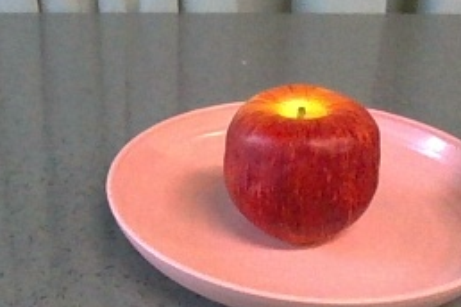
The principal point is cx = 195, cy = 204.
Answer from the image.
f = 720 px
in camera coordinates (x right, y down, z forward), what is the position of the apple? use millimeters.

(45, -17, 298)

